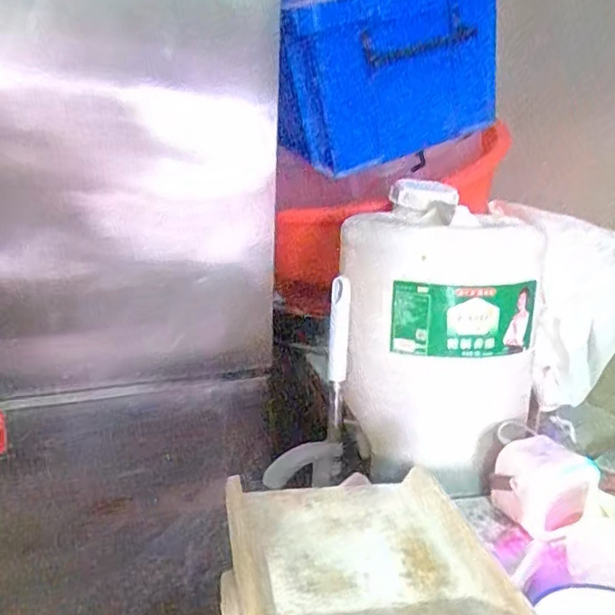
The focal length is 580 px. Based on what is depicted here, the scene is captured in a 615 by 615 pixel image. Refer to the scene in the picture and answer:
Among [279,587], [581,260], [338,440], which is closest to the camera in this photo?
[279,587]

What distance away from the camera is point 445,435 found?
73.2cm

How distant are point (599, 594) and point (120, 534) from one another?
25.67 inches

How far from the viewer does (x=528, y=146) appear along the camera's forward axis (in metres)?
1.09

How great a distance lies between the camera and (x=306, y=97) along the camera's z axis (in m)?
0.87

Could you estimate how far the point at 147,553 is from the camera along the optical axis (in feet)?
2.90

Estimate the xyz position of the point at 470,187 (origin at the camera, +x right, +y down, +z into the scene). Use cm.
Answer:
(30.5, -22.4, 108.5)

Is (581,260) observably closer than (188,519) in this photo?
No

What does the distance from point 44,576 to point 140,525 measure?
14.5 centimetres

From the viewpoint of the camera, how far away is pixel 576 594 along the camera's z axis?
492mm

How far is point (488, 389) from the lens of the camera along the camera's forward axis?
0.71 m

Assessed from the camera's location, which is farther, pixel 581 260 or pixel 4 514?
pixel 581 260

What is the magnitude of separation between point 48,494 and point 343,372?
44.8cm

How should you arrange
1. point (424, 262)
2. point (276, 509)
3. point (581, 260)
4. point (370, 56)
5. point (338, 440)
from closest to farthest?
point (276, 509) → point (424, 262) → point (338, 440) → point (370, 56) → point (581, 260)

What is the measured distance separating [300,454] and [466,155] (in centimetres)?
63.2

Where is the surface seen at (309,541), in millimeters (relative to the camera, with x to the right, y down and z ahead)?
(2, 214, 532)

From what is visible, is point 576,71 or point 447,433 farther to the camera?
point 576,71

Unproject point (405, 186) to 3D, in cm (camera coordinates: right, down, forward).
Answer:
(14.0, -17.2, 82.6)

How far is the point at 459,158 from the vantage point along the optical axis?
104.5 centimetres

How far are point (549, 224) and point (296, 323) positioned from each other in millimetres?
559

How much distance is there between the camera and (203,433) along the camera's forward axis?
887 millimetres

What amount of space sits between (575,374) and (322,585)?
0.59 meters

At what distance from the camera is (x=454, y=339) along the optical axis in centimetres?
69.3
